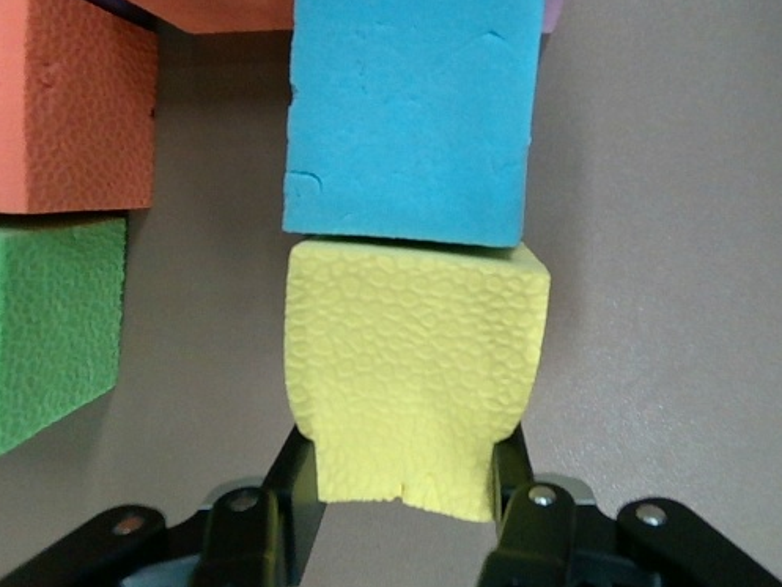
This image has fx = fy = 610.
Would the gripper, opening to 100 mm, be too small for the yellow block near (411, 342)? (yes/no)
no
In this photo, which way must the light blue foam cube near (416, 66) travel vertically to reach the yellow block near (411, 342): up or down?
down
